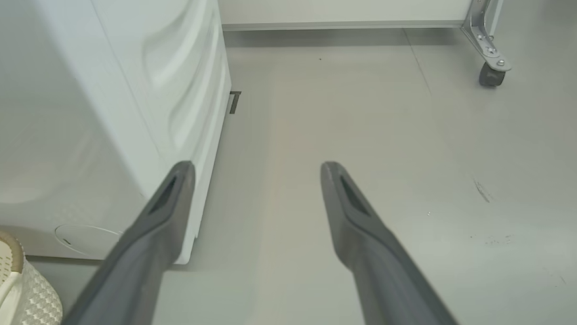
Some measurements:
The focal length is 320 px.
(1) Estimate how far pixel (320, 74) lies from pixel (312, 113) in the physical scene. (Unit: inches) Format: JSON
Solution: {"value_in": 6}
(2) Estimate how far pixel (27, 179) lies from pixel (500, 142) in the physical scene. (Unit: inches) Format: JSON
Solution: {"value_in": 31}
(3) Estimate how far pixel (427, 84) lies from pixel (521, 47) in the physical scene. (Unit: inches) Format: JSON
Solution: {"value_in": 13}
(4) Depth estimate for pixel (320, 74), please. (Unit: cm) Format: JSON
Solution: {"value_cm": 84}
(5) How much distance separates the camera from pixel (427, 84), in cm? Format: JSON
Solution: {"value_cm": 80}
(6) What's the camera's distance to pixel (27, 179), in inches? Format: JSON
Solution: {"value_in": 12}
